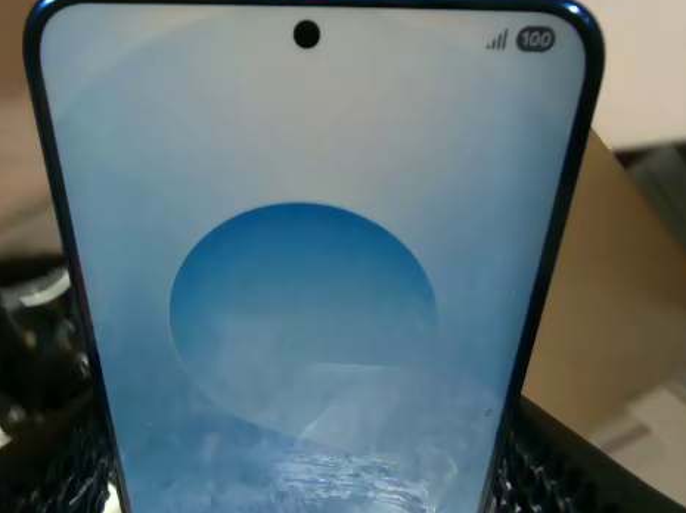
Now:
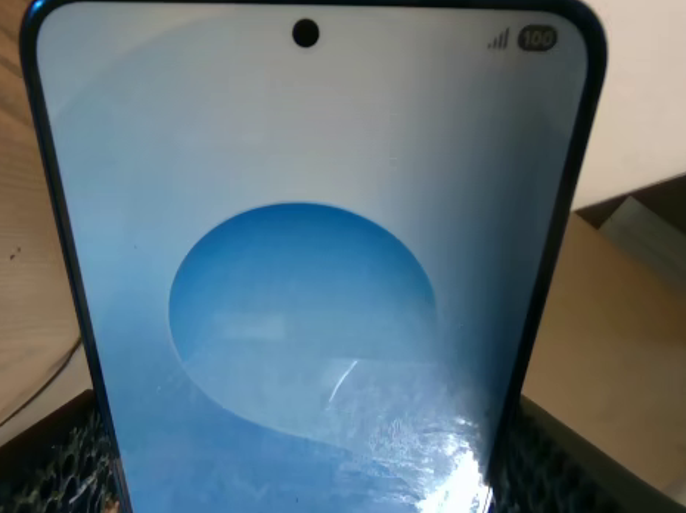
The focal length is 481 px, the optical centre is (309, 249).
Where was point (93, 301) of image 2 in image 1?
moved
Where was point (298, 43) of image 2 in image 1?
moved
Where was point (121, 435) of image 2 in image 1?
moved
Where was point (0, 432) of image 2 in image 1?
[5, 231]
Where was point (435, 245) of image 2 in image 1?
moved
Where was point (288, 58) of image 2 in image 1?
moved
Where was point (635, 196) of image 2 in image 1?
[677, 147]
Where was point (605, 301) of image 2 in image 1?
[611, 244]
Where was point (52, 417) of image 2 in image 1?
on the gripper
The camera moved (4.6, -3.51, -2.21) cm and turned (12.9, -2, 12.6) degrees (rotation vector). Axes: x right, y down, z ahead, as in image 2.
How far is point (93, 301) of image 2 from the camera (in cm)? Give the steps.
In image 1: it moved, so can't triangulate
Depth ≈ 7.9 cm
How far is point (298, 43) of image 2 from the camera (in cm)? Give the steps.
In image 1: it moved, so can't triangulate
Depth ≈ 6.2 cm
